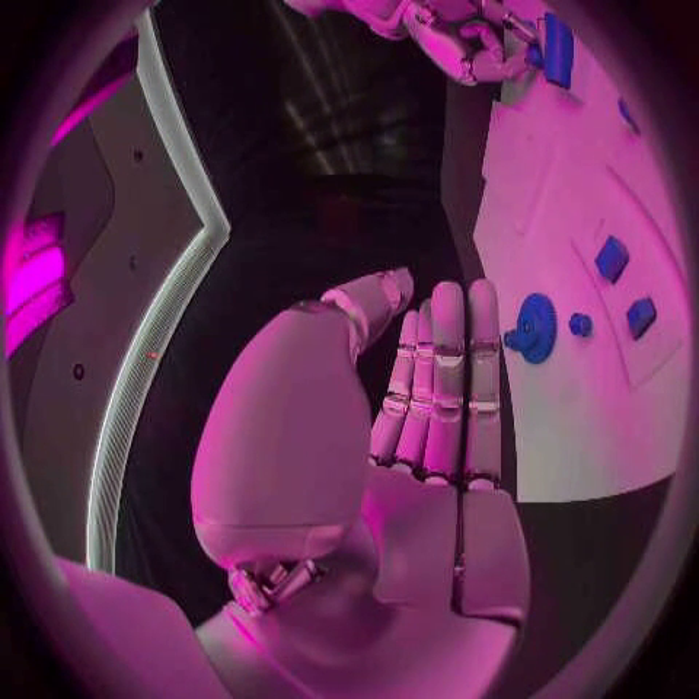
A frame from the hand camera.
Operator: Checking: how far is the point at column 224, row 197 from my camera right now in cm?
Robot: 120.4
Operator: depth of the point at column 517, row 293
Give it in cm.
Robot: 20.2
Operator: Estimate the distance between the camera and the point at column 254, row 238. Give it in cm.
Robot: 112.3
